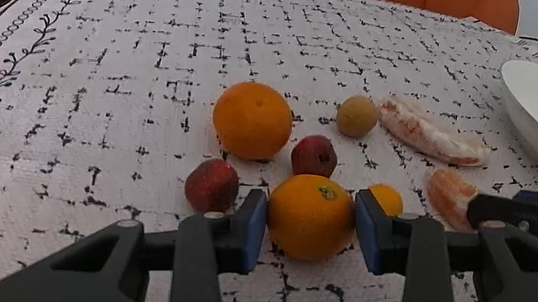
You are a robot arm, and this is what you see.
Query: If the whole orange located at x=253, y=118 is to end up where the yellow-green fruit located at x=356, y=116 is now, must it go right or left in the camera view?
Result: Right
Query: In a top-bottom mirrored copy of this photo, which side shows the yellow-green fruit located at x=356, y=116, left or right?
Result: Right
